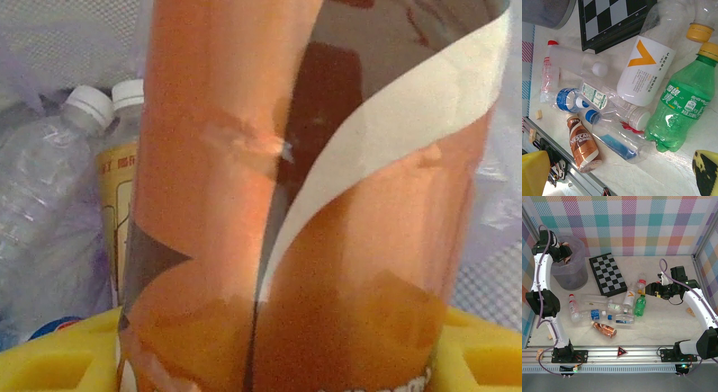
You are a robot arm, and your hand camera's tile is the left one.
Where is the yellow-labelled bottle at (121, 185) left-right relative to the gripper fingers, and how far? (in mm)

88 left

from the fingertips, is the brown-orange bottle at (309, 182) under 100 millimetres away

Yes

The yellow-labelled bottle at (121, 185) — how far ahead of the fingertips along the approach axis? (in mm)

162

